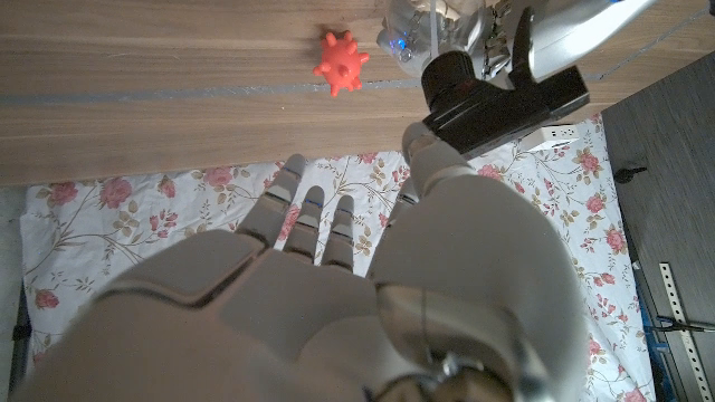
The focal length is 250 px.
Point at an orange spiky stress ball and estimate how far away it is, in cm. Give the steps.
Position in the image: (339, 61)
Edges: (321, 59), (361, 68)
Apparent size = sqrt((361 - 321)**2 + (68 - 59)**2) = 41 px
Physical size ~ 4.9 cm
Distance = focal length * physical size / apparent size = 250 * 4.9 / 41 = 29.9 cm
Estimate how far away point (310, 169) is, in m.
0.645
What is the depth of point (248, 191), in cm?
60.5
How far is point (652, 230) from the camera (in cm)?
150.3
